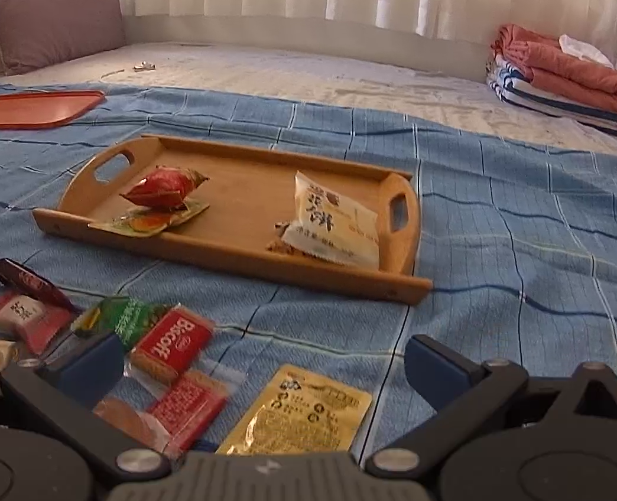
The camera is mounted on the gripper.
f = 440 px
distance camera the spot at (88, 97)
83.0 centimetres
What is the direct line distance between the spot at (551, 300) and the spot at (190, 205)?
37.3 centimetres
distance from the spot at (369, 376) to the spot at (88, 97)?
85.5 centimetres
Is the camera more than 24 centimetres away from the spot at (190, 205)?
yes
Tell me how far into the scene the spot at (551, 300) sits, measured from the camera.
37.5 centimetres
